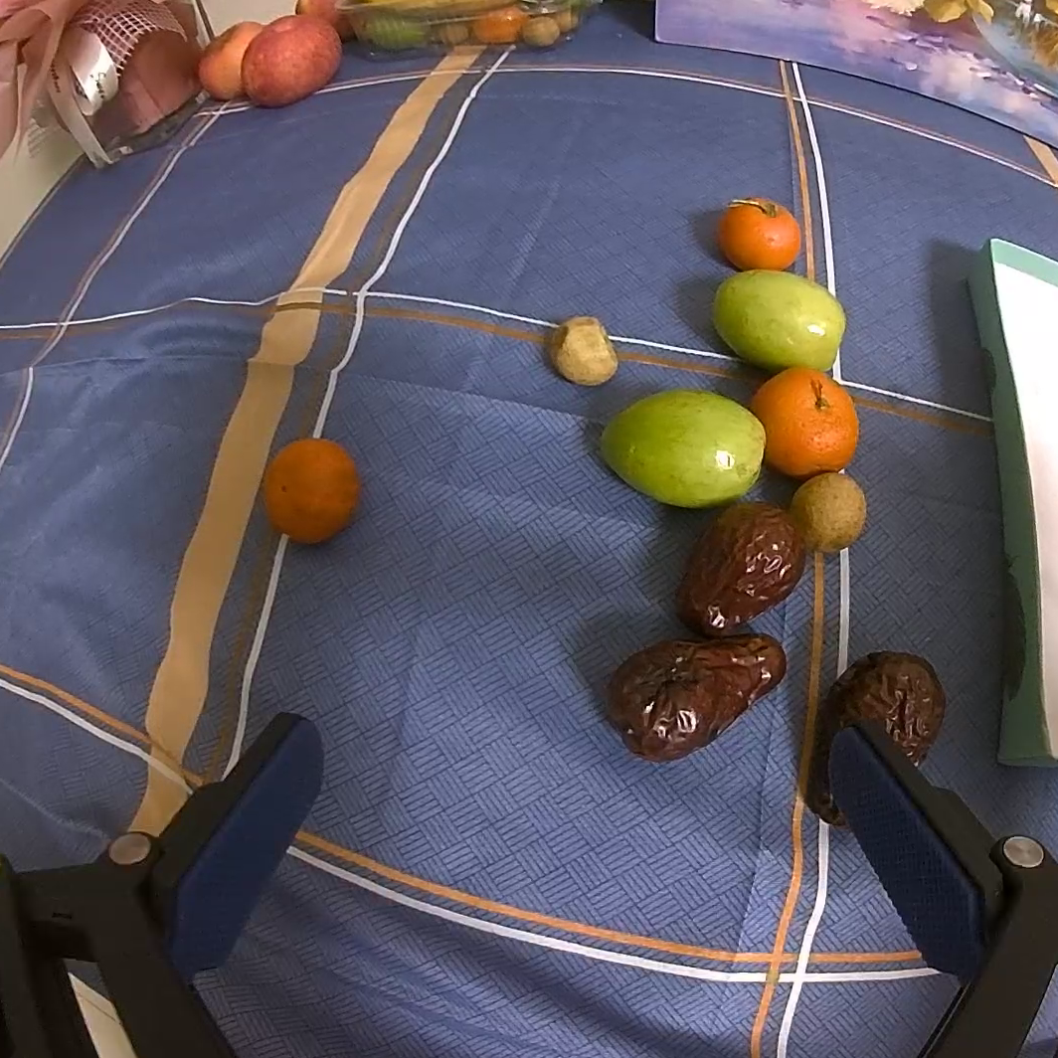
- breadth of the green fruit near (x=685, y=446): 4 centimetres
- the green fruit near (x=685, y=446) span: 5 centimetres
